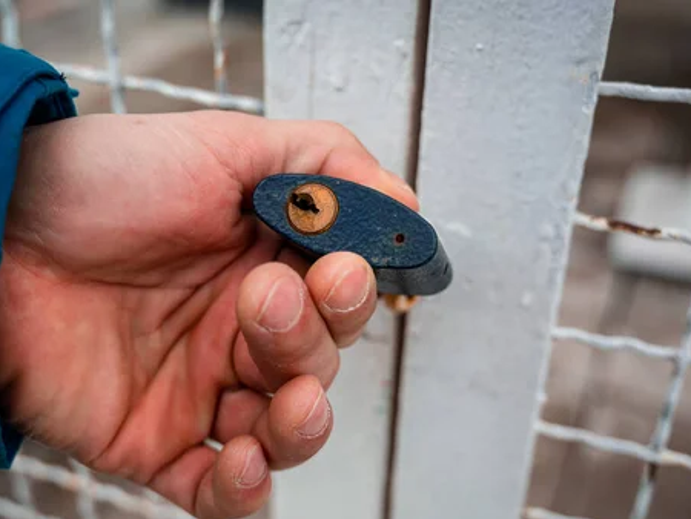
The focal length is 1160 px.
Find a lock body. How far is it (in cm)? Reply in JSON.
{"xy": [355, 229], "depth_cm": 35.0}
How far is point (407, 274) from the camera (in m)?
0.349
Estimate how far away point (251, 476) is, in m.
0.378
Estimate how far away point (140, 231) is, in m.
0.384
